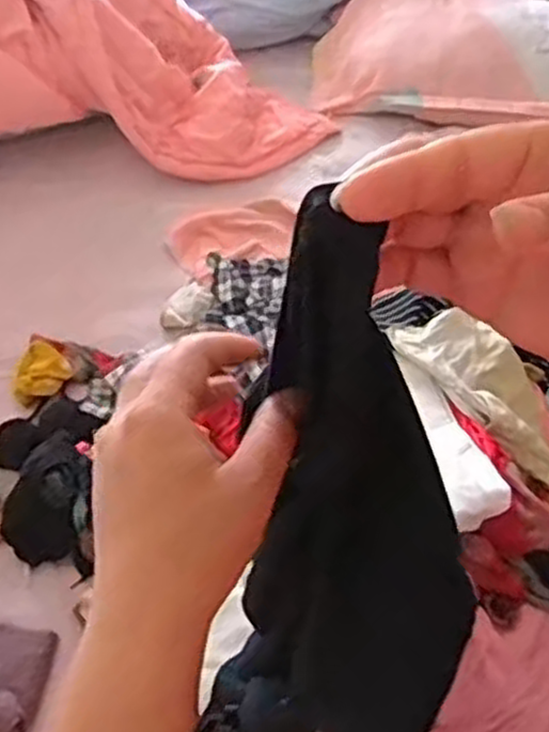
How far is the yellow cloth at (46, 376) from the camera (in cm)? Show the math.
Endpoints: (60, 344), (23, 407)
Real span ≈ 9.8 cm
Span in the image = √((60 - 23)² + (407 - 344)²) = 73 px
Focal length ≈ 800 px
Depth = focal length · real span / span in the image = 800 · 9.8 / 73 = 107.4 cm
